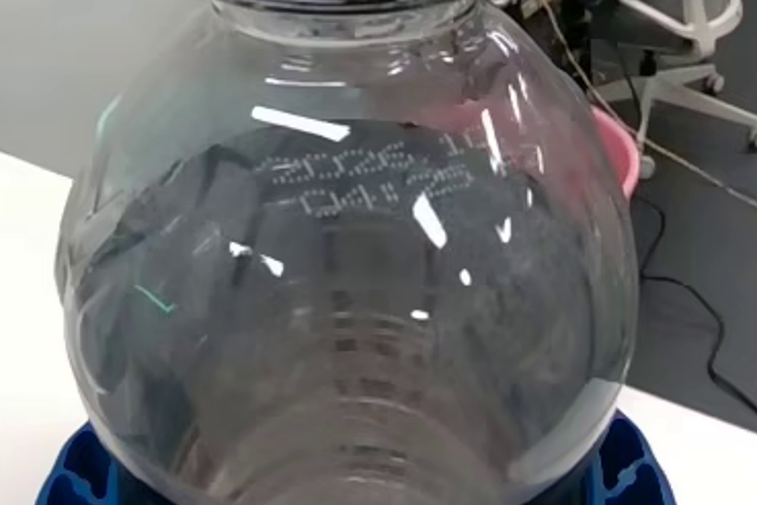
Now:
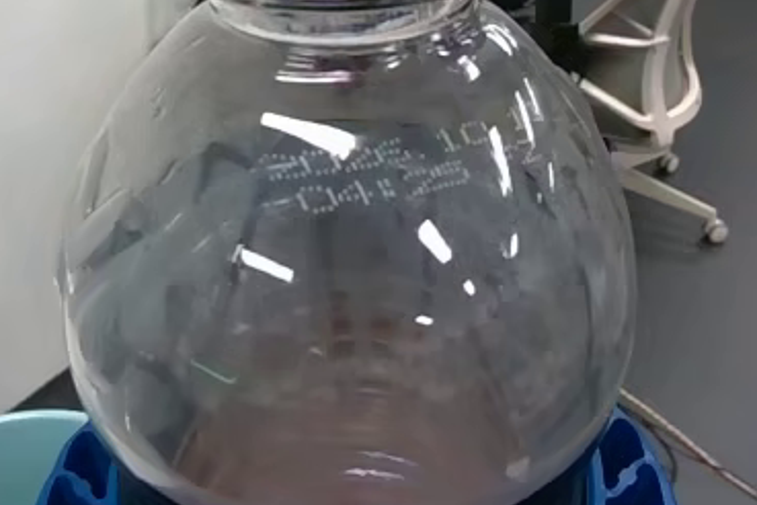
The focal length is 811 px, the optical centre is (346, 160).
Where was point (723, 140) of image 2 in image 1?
out of view
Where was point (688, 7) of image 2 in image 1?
out of view
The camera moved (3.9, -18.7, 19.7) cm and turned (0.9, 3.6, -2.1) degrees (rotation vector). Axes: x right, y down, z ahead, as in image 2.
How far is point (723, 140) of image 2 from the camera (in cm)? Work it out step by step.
Same point in image 1: out of view, so can't triangulate
Depth by eye ~ 282.5 cm
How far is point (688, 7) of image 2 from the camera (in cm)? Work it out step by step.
Same point in image 1: out of view, so can't triangulate
Depth by eye ~ 200.7 cm
